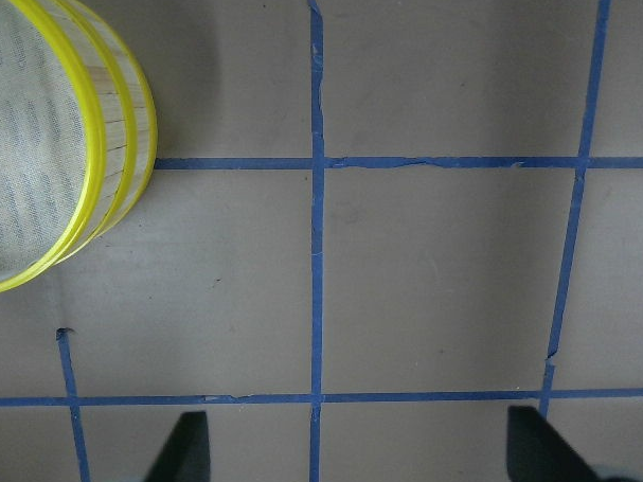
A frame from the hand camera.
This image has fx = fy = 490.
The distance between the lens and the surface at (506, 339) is 48.2 cm.
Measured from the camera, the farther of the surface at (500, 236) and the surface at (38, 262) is the surface at (500, 236).
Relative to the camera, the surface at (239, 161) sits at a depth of 42.5 cm.
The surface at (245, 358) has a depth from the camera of 48.0 cm.
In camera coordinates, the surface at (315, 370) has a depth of 48.5 cm.
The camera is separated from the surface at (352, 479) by 52.4 cm.
